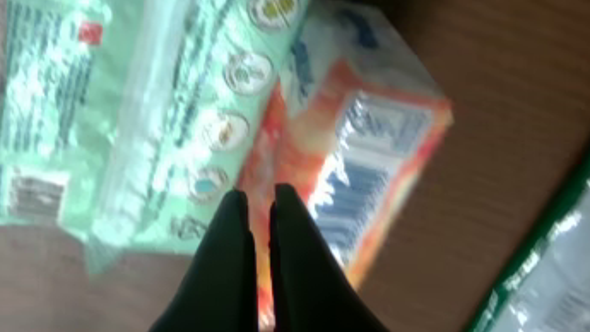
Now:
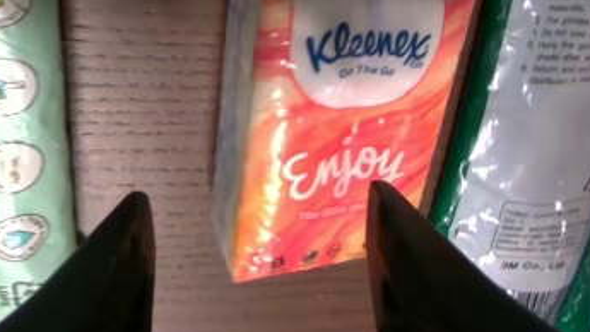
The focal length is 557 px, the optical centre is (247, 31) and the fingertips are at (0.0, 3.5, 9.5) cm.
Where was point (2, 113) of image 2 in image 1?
[239, 92]
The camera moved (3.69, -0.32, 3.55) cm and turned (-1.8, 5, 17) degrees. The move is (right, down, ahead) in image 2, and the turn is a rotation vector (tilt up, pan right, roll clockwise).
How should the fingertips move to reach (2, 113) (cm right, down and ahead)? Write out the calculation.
In image 1: (239, 92)
Lens distortion: small
Corrected for the turn = (239, 92) rotated by (1.8, -5, -17) degrees = (207, 82)
Disparity in x = 207 - 2 = 205 px
Pixels from centre = 207 - 247 = -40 px
Depth = (focal length · move right - pixels from centre · move ahead) / disparity = (557 · 3.69 - (-40) · 3.55) / 205 = (2055.33 - (-142)) / 205 = 2197.33 / 205 = 10.7 cm
Right of the camera = (x - centre x) · depth / focal length = (2 - 247) · 10.7 / 557 = -4.7 cm
Down from the camera = (y - centre y) · depth / focal length = (113 - 31) · 10.7 / 557 = 1.6 cm
Offset = (right, down, depth) - fingertips = (-4.7, 1.6, 10.7) - (0.0, 3.5, 9.5) = (-4.7, -1.9, 1.2) cm
Is that point where the fingertips would close? no
